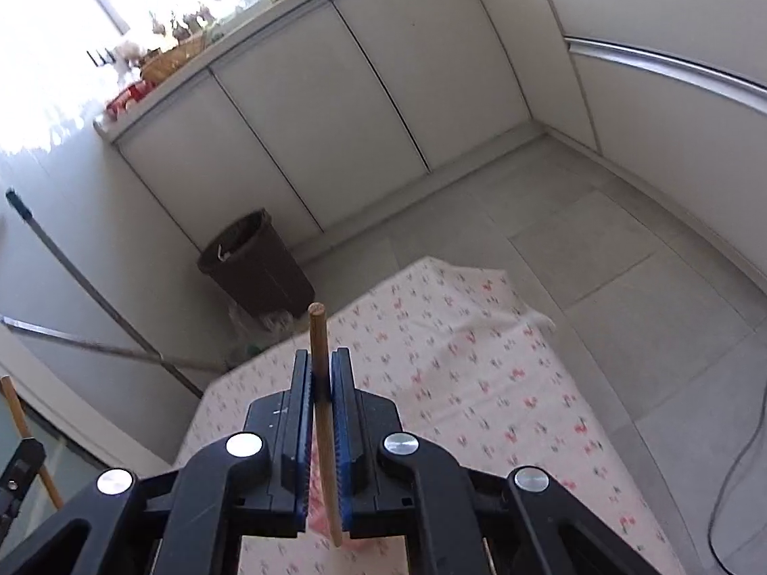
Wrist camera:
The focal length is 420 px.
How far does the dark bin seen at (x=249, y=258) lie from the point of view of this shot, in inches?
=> I'd estimate 43.6 in.
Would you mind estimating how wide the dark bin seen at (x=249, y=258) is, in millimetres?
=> 213 mm or so.
